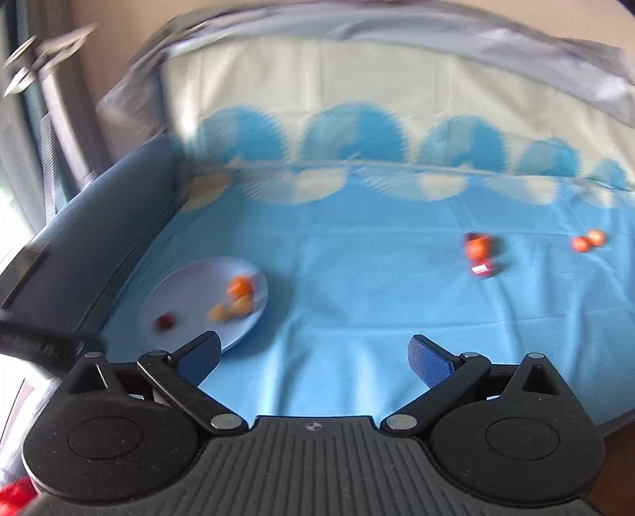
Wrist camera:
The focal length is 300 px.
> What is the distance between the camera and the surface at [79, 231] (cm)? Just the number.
39.4
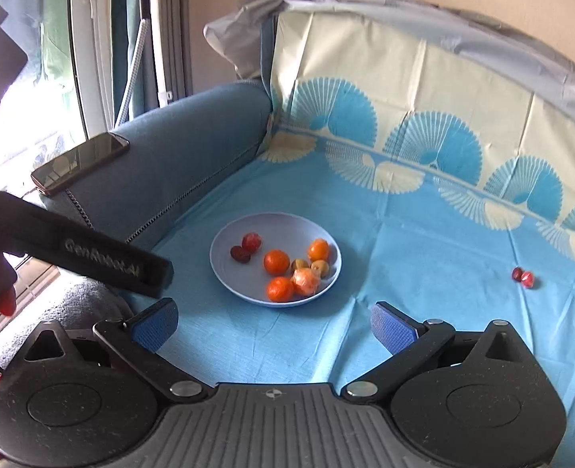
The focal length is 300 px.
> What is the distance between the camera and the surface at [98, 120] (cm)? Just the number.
97.9
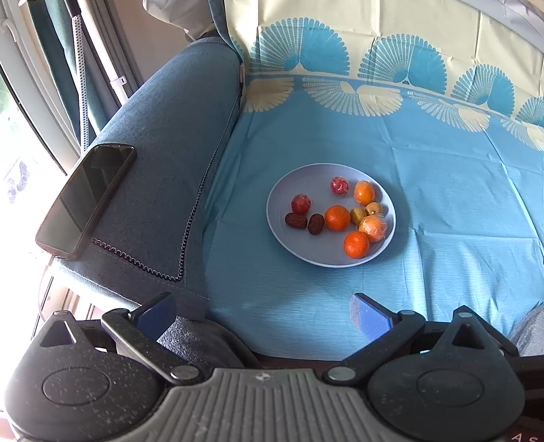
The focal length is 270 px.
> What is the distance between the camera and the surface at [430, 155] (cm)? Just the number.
47.2
